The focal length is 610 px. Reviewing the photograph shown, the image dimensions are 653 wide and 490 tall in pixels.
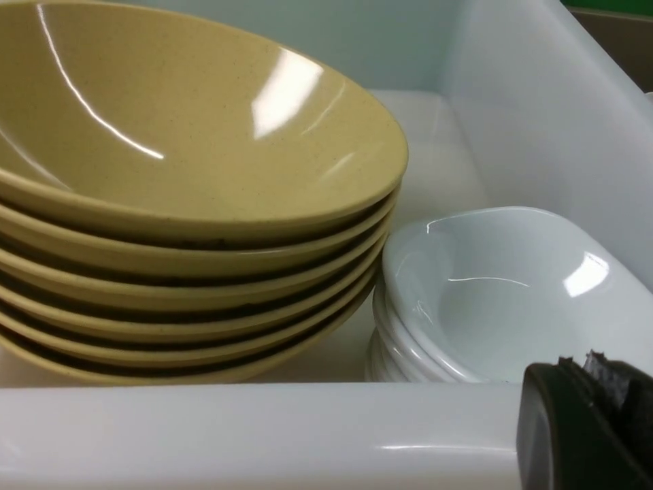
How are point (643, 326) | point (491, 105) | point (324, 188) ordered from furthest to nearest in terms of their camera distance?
point (491, 105) → point (324, 188) → point (643, 326)

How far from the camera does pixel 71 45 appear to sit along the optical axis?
13.45 inches

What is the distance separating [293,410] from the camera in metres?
0.179

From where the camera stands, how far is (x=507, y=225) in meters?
0.333

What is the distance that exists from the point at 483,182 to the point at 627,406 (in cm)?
45.3

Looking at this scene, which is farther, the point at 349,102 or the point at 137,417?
the point at 349,102

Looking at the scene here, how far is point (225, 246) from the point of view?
0.710ft

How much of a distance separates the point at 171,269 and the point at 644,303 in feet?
0.735

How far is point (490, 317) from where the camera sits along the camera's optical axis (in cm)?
31.5

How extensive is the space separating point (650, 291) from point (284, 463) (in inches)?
9.38

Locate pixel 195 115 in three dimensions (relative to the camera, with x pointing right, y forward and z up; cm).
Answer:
(-7.7, 36.8, 7.7)

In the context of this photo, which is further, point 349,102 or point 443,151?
point 443,151

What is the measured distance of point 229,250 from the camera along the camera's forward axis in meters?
0.218

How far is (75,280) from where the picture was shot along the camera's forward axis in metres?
0.212

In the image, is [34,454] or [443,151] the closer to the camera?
[34,454]

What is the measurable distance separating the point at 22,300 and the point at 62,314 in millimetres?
17

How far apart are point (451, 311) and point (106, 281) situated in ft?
0.550

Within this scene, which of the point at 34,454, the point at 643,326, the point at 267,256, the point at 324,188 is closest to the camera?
the point at 34,454

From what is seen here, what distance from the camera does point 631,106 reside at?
35.1 cm

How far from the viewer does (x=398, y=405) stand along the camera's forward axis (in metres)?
0.184

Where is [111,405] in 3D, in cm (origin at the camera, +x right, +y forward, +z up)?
(-6.0, 17.5, -4.5)

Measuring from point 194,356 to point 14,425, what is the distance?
0.272ft

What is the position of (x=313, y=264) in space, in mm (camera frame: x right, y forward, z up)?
(-5, 247, -8)
